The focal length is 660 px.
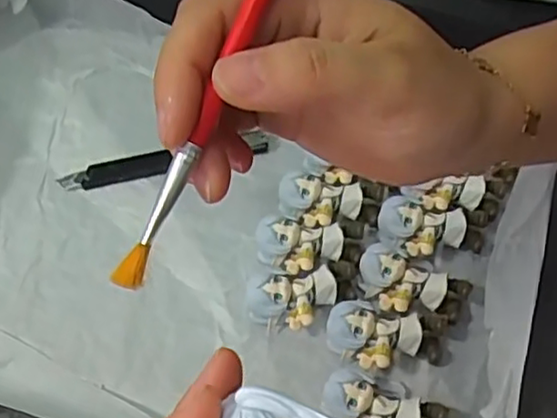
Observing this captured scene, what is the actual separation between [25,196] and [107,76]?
0.104 m

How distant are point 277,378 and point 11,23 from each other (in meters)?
0.312

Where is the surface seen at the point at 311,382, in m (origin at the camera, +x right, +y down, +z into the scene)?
(0.018, 0.096, 0.359)

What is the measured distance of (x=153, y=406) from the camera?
0.357 meters

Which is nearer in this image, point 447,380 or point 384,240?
point 447,380

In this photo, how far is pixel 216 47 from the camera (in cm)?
18.1

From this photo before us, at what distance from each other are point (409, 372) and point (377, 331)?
31 millimetres

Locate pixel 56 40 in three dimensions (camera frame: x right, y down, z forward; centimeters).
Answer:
(-15.4, -11.7, 47.0)

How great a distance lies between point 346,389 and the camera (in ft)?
1.089

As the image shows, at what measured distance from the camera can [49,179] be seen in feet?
1.401

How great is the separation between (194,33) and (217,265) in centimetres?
23.4

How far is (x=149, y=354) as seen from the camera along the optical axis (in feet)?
1.223

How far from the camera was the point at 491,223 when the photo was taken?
1.311ft

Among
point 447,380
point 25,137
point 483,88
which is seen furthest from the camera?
point 25,137

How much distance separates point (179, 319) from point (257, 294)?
5.3 centimetres

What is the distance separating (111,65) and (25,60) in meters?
0.058

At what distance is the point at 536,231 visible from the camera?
13.05 inches

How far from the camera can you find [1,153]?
437mm

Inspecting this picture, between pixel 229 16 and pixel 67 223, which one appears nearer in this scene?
pixel 229 16

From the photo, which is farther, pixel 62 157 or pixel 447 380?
pixel 62 157

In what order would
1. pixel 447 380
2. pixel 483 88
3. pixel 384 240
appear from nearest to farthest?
pixel 483 88, pixel 447 380, pixel 384 240

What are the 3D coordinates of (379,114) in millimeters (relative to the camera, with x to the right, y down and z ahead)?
(28, -26, 184)

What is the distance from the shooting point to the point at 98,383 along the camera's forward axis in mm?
363
